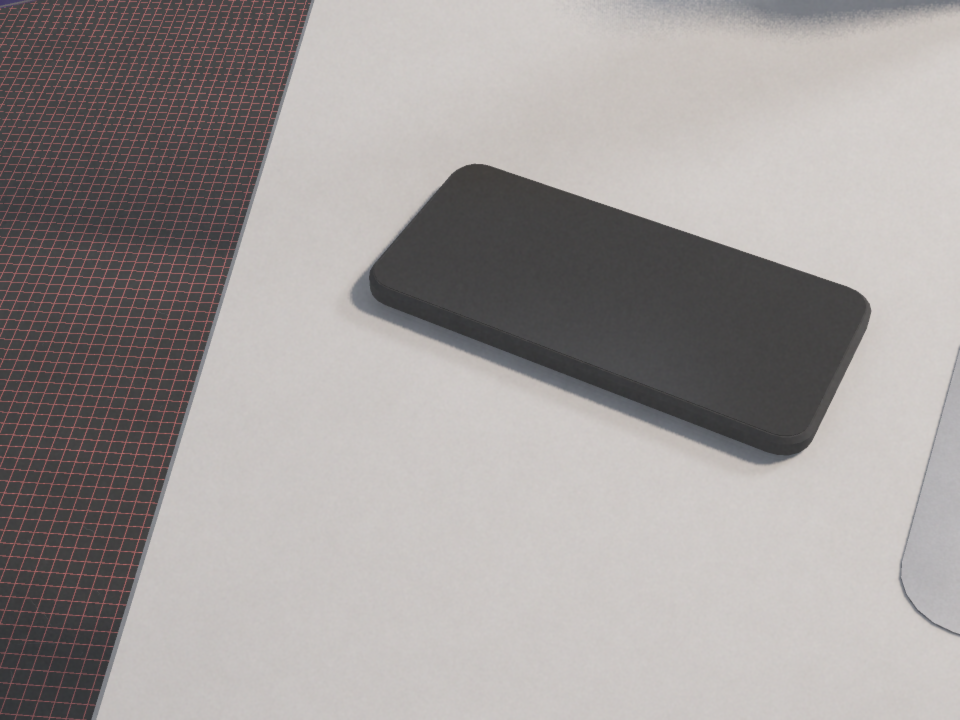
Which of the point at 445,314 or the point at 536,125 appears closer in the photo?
the point at 445,314

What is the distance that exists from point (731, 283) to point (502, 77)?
14.6cm

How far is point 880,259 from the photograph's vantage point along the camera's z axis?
472mm

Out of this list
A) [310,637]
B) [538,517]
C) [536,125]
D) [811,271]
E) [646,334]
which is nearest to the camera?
[310,637]

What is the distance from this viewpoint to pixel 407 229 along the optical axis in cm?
47.2

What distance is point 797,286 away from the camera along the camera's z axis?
0.45 metres

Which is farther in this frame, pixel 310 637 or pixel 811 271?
pixel 811 271

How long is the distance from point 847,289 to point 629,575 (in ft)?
0.43

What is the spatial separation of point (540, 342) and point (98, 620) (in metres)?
0.74

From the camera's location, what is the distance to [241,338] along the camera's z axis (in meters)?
0.45

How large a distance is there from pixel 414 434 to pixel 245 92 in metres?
1.19

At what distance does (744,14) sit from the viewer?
0.57m

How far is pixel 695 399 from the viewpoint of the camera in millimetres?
419

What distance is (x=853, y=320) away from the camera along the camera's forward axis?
44.1 cm

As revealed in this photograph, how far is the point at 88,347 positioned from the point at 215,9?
0.56 m

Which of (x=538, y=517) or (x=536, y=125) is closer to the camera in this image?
(x=538, y=517)

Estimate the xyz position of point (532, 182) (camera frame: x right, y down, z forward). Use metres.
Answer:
(0.018, -0.062, 0.488)

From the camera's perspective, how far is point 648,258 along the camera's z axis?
1.513 ft

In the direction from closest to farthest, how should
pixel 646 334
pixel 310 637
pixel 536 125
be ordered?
1. pixel 310 637
2. pixel 646 334
3. pixel 536 125

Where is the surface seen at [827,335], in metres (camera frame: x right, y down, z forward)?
(0.109, -0.008, 0.437)

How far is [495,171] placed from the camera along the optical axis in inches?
19.39

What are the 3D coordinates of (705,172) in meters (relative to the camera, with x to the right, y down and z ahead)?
(0.082, -0.068, 0.504)

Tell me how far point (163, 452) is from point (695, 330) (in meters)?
0.83
